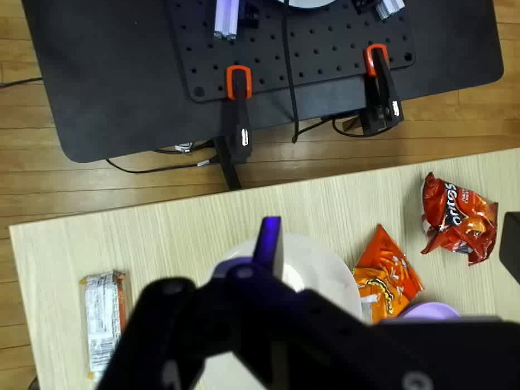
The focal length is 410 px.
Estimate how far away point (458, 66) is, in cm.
58.8
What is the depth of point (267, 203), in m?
0.542
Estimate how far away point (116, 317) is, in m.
0.473
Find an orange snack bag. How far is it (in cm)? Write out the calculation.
Location: (390, 284)
Edges: (364, 253), (401, 311)
Size in pixels = sqrt((401 - 364)**2 + (311 - 253)**2) = 69 px
Actual size ~ 9.9 cm
Distance from the camera = focal length * actual size / size in pixels = 410 * 9.9 / 69 = 58.8 cm
